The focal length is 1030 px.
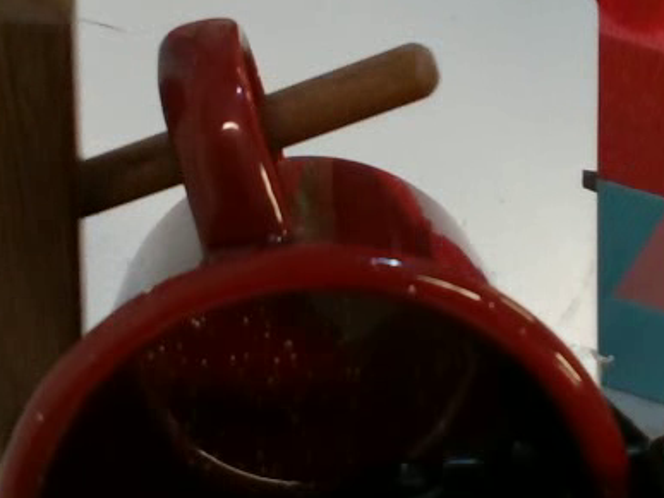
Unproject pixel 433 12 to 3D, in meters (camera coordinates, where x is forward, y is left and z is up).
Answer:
(0.665, -0.065, 0.152)

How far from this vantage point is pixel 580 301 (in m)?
0.536

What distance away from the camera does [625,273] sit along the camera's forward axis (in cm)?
103.7

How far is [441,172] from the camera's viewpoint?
578 mm

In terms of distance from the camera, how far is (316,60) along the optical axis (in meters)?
0.619

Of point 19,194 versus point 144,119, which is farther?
point 144,119

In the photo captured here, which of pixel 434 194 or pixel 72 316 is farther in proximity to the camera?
pixel 434 194

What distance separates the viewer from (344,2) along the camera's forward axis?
656 millimetres

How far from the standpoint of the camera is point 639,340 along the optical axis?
1120mm

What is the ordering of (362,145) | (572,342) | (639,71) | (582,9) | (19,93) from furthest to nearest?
(639,71)
(582,9)
(362,145)
(572,342)
(19,93)

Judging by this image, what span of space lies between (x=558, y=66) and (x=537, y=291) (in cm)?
18.6

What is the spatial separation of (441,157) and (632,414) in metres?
0.708

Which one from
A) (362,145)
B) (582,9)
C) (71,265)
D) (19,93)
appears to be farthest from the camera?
(582,9)

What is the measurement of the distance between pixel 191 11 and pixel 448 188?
0.192 m

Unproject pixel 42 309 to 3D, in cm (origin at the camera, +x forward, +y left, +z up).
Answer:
(17.9, 4.9, -1.0)

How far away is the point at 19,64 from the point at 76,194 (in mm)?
26

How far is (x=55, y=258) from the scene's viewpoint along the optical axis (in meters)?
0.170

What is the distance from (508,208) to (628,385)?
2.270 ft

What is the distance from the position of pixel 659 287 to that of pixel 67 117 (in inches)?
37.97

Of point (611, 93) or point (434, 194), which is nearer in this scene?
point (434, 194)

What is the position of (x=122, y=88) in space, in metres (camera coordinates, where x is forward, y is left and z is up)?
(0.577, 0.115, 0.089)

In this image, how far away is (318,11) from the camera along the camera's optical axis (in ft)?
2.123

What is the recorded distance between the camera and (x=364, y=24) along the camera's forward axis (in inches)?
25.46
